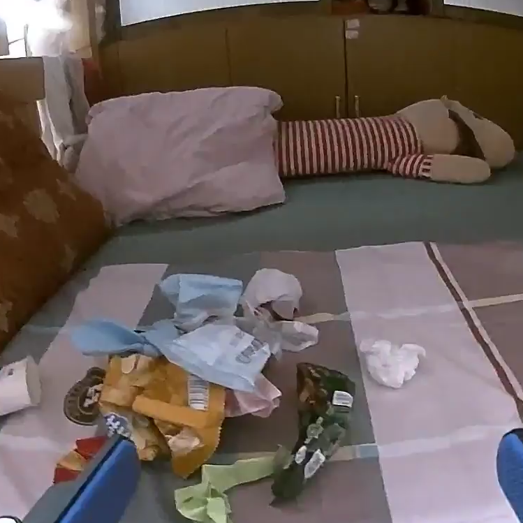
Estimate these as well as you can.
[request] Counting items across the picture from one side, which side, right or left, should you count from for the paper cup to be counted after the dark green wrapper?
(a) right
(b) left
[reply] a
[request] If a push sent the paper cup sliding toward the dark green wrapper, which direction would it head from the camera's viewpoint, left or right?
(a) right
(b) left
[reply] a
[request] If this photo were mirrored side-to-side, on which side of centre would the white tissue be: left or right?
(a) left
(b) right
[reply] a
